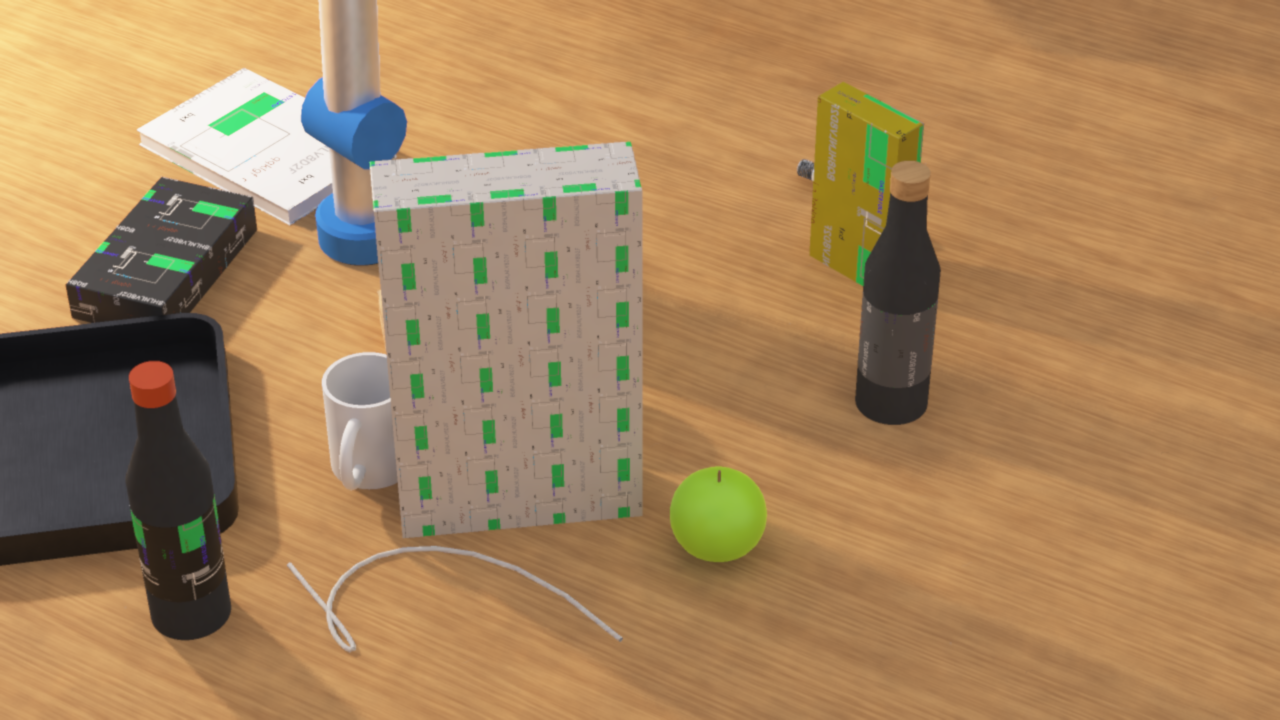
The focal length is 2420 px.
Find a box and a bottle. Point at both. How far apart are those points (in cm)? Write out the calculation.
Box: at (513, 335), depth ≈ 175.8 cm
Bottle: at (899, 306), depth ≈ 189.6 cm
Offset in the image plane ≈ 29.6 cm
Depth offset = 189.6 − 175.8 = 13.8 cm
Distance = √(offset in the image plane² + depth offset²) = √(29.6² + 13.8²) = 32.7 cm
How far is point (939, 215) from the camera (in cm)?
219.7
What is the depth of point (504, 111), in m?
2.328
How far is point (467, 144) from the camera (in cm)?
228.5
